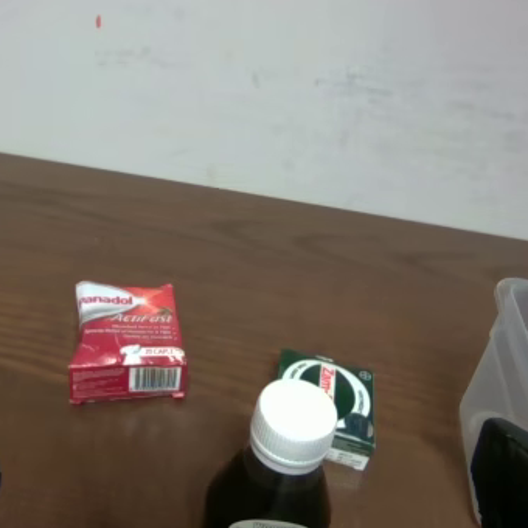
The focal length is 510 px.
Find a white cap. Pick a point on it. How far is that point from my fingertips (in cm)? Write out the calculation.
Where the fingertips would meet: pixel (218, 448), depth ≈ 9.5 cm
White cap: pixel (292, 426), depth ≈ 17.4 cm
Ahead = object depth − fingertip depth = 17.4 − 9.5 = 7.9 cm
Right of the fingertips ≈ 2.5 cm
Down from the fingertips ≈ 2.0 cm
Distance = √(ahead² + right² + down²) = √(7.9² + 2.5² + 2.0²) = 8.5 cm
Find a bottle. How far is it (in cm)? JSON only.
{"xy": [269, 496], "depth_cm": 18.5}
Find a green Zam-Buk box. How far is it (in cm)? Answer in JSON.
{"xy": [345, 382], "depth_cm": 31.7}
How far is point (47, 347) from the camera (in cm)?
35.0
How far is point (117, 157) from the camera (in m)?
0.604
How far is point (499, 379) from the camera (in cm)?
28.3
